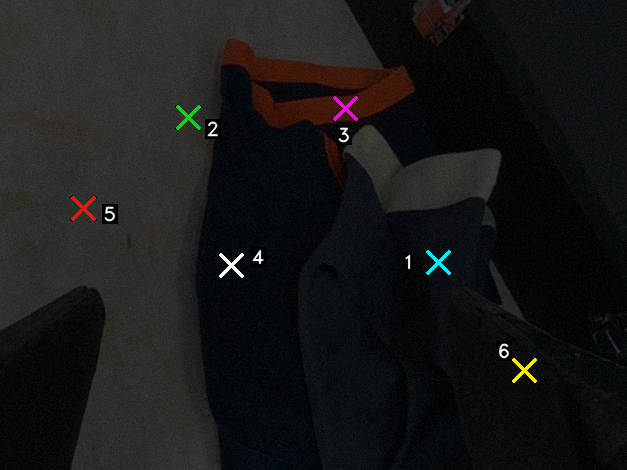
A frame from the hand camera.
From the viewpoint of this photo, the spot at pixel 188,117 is 38.1 cm away.
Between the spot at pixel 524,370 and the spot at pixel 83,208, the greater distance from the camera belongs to the spot at pixel 83,208.
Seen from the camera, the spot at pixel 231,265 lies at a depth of 34.6 cm.
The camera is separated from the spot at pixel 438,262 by 34.5 cm.
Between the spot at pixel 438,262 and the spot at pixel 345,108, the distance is 13.2 cm.
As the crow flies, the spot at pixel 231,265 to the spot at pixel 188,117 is 10.7 cm.
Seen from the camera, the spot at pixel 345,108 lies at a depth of 41.0 cm.
